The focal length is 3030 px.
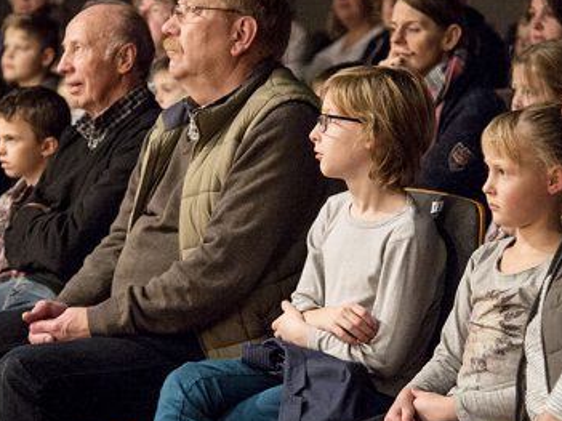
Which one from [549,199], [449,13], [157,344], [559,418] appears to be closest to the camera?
[559,418]

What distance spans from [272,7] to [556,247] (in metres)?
1.54

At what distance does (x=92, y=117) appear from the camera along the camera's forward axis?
752 centimetres

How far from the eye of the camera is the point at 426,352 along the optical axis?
5.78 metres

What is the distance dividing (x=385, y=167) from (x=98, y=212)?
1.57m

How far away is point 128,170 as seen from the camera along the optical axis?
7.26 metres

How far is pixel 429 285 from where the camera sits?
570cm

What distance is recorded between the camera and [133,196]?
6.97 m

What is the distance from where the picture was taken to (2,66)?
35.4 ft

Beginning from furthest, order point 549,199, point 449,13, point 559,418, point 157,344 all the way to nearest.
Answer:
point 449,13 > point 157,344 > point 549,199 > point 559,418

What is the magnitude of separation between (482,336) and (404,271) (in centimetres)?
43

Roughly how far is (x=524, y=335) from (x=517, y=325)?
0.43ft

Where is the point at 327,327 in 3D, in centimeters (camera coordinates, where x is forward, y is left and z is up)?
(573, -9, -22)

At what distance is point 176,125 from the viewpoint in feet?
22.4

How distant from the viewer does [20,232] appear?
7.43m

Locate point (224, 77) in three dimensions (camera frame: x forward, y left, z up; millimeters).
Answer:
(6655, 123, 292)

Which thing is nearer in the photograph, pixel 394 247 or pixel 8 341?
pixel 394 247

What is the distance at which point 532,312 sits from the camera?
4.85m

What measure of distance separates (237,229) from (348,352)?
1.93ft

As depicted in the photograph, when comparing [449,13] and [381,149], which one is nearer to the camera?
[381,149]

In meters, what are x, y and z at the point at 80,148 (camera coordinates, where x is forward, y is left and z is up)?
(7.52, 0.50, 0.16)

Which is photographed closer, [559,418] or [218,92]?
[559,418]

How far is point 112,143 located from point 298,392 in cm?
186
